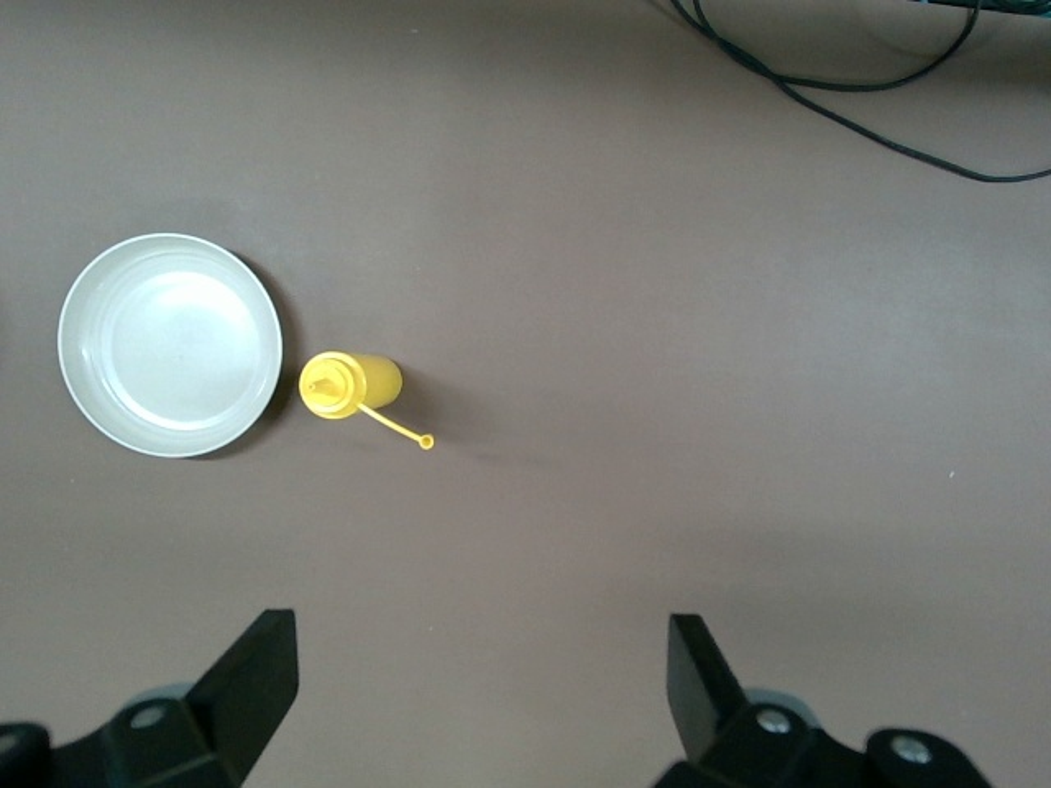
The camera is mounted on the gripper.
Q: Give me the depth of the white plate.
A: 22.8in
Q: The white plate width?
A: 7.8in
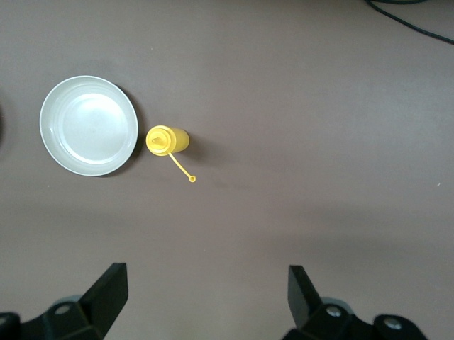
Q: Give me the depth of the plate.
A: 22.2in
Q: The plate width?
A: 7.8in
